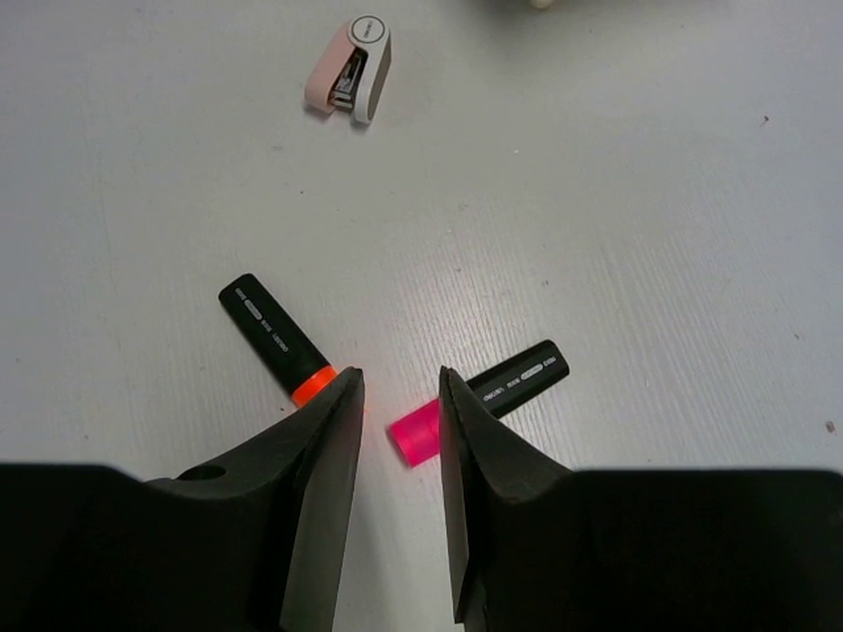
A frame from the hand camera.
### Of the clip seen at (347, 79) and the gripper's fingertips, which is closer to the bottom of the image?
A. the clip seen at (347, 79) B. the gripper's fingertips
B.

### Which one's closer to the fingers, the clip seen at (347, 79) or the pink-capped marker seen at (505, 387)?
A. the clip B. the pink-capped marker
B.

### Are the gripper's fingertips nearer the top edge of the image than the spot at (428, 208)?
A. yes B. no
B.

